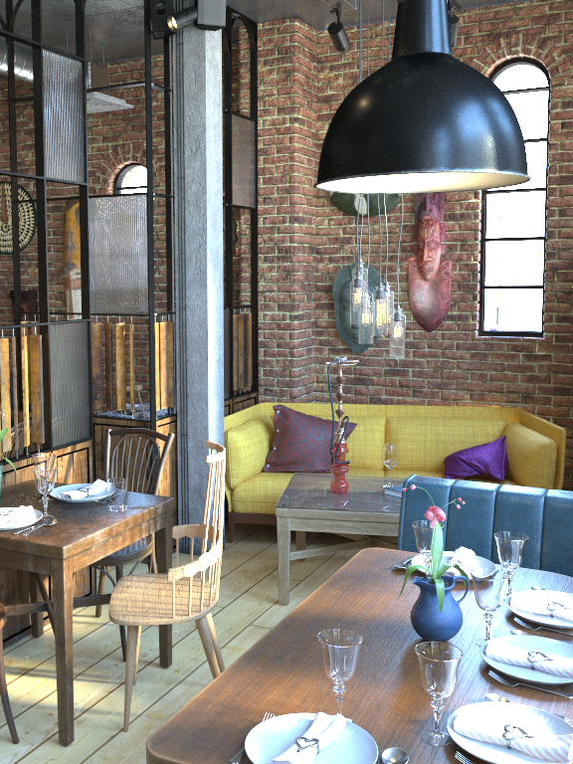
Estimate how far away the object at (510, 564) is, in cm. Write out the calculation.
Endpoints: (495, 532), (508, 596)
Real size ≈ 19.6 cm
Size in the image = sqrt((508 - 495)^2 + (596 - 532)^2) = 65 px
Focal length ≈ 880 px
Distance = focal length * real size / size in the image = 880 * 19.6 / 65 = 265.4 cm
